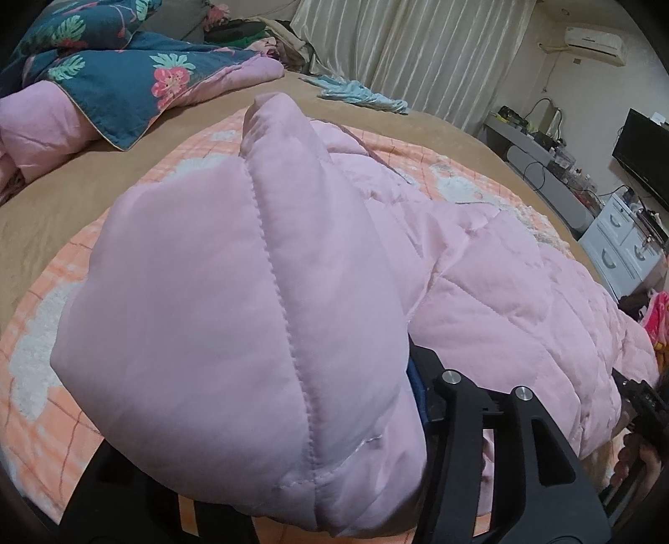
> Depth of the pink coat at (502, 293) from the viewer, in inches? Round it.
5
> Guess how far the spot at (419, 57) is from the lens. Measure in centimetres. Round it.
182
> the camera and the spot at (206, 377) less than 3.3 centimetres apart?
no
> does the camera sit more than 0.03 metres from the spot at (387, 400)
yes
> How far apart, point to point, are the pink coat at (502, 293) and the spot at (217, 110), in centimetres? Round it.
70
